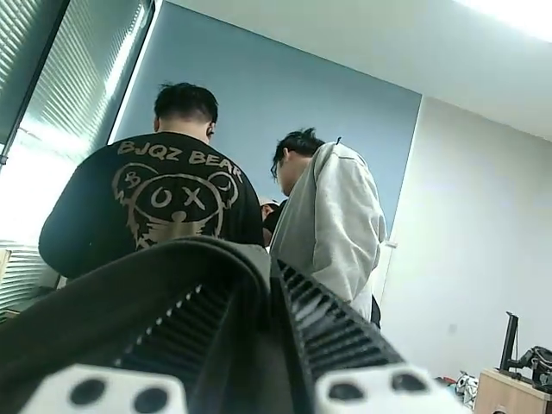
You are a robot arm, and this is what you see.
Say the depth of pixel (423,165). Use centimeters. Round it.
233

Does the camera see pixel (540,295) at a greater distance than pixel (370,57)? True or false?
True

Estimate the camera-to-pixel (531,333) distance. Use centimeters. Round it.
239

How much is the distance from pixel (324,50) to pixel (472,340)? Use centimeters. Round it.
188

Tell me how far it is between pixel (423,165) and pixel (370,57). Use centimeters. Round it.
71

